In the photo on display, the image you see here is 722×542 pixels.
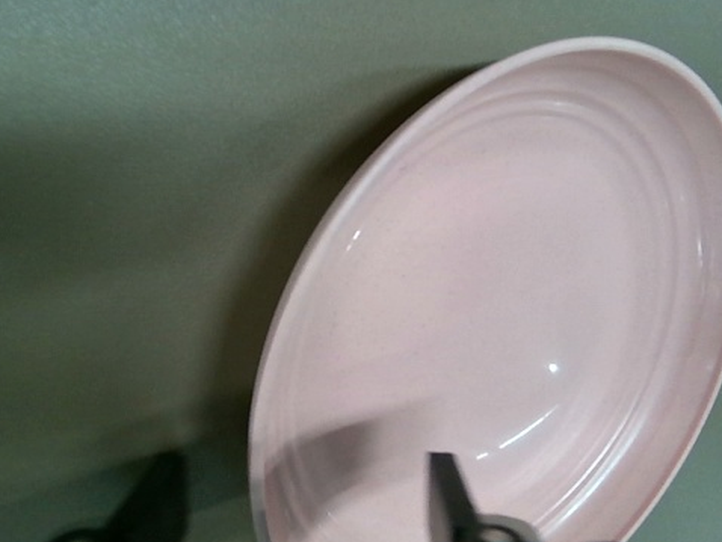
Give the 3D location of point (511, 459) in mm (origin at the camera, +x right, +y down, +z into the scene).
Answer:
(54, 68, 214)

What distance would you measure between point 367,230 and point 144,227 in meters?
0.056

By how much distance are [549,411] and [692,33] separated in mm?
144

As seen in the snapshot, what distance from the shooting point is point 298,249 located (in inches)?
5.86

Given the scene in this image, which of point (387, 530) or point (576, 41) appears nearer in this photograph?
point (576, 41)

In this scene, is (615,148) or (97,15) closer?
(97,15)

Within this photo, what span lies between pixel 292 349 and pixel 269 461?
0.028m

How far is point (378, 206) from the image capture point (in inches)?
5.99

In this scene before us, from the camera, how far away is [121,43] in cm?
11.4

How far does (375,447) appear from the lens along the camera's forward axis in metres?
0.179

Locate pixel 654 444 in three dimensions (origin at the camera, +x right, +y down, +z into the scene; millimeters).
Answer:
(116, 68, 235)

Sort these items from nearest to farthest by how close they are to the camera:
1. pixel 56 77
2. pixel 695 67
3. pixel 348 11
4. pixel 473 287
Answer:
1. pixel 56 77
2. pixel 348 11
3. pixel 473 287
4. pixel 695 67

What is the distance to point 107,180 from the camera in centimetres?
12.1

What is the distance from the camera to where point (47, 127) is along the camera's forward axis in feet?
0.367

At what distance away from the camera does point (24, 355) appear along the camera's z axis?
12.2cm

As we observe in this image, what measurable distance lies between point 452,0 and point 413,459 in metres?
0.136

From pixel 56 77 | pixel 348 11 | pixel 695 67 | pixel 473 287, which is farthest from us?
pixel 695 67

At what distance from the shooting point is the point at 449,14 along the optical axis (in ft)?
0.498

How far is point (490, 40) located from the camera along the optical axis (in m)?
0.161

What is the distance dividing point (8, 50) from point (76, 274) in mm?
46

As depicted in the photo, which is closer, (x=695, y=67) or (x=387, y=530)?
(x=387, y=530)

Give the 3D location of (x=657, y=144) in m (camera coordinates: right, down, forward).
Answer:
(0.098, -0.042, 0.195)

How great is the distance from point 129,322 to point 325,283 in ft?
0.157
